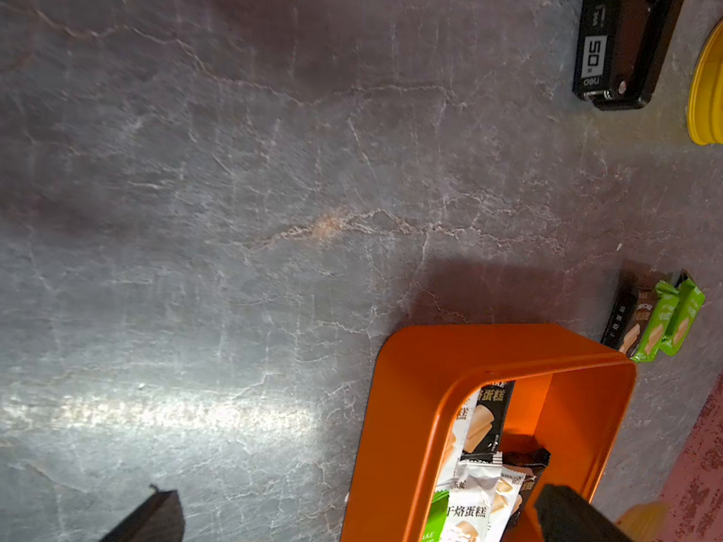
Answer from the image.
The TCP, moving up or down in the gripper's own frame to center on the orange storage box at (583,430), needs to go 0.137 m down.
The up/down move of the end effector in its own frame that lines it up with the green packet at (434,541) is 0.155 m down.
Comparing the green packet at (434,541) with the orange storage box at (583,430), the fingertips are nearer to the green packet.
